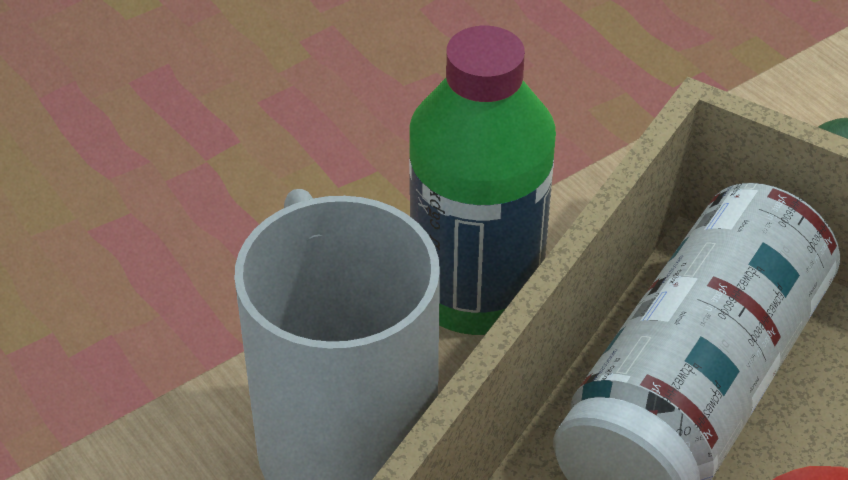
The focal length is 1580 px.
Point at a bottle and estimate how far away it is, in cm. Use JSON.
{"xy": [482, 177], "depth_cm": 61.4}
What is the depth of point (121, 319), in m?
1.482
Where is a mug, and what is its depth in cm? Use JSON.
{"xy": [331, 297], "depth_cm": 62.8}
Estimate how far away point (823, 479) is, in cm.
54.5
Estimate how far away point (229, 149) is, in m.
1.639
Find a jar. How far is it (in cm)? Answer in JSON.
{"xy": [701, 342], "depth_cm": 59.9}
